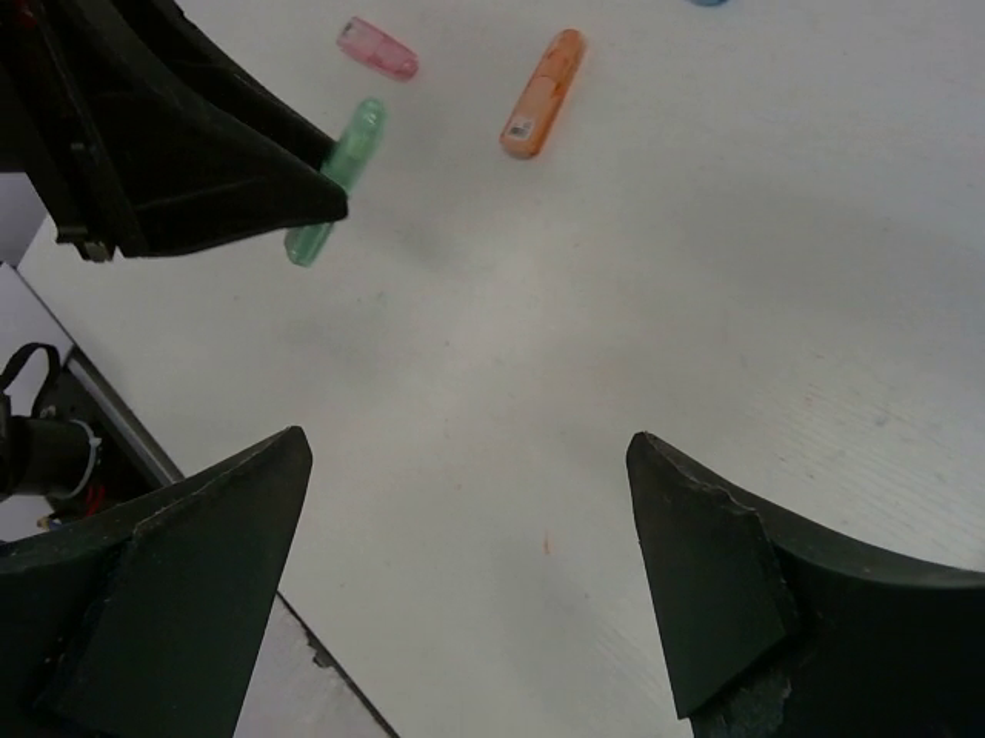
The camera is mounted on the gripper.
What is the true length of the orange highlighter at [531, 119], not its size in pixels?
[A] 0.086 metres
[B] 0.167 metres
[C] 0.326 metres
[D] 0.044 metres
[A]

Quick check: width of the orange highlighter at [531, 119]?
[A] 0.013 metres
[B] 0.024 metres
[B]

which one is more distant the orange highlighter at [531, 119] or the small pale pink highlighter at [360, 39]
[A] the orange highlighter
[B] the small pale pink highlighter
[B]

